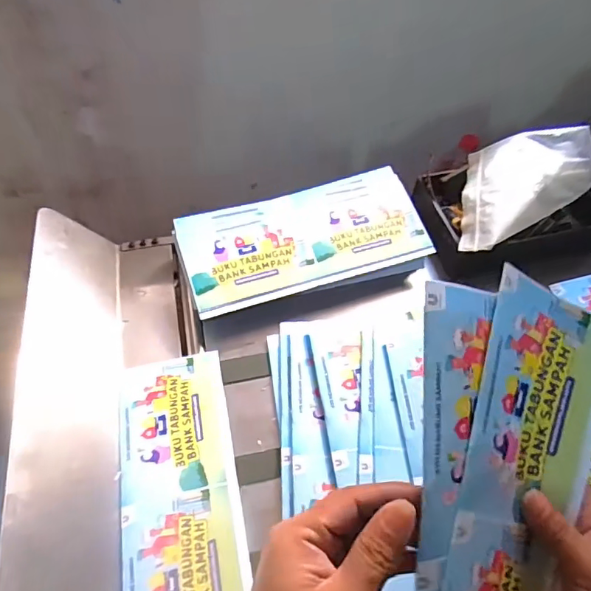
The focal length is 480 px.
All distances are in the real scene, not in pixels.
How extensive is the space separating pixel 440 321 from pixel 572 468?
5.98 inches

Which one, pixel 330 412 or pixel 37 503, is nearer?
pixel 37 503

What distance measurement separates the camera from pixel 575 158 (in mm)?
624

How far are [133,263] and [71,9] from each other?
0.33 m

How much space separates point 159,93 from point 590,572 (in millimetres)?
787

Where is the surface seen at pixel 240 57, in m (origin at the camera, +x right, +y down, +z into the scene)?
(-0.088, -0.385, 0.793)

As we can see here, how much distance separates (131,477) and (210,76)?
616 millimetres

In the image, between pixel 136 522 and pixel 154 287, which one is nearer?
pixel 136 522

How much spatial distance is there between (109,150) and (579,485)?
78.6 cm

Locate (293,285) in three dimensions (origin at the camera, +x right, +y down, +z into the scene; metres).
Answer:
(-0.003, -0.012, 0.595)

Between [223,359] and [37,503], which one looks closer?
[37,503]

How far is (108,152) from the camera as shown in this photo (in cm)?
80.8

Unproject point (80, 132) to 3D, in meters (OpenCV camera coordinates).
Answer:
(-0.338, -0.255, 0.766)

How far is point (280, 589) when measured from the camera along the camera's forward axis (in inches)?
9.04

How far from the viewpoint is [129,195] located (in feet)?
2.90

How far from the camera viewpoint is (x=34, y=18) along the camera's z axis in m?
0.62

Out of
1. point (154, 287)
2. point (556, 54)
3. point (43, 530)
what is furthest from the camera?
point (556, 54)

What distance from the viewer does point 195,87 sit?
787 mm

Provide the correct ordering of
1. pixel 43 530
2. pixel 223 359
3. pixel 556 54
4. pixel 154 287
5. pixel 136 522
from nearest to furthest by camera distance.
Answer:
pixel 43 530 < pixel 136 522 < pixel 223 359 < pixel 154 287 < pixel 556 54

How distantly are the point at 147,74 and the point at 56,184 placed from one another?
0.24 meters

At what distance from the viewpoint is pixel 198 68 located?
2.543 feet

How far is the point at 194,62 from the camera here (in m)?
0.77

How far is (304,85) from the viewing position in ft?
2.75
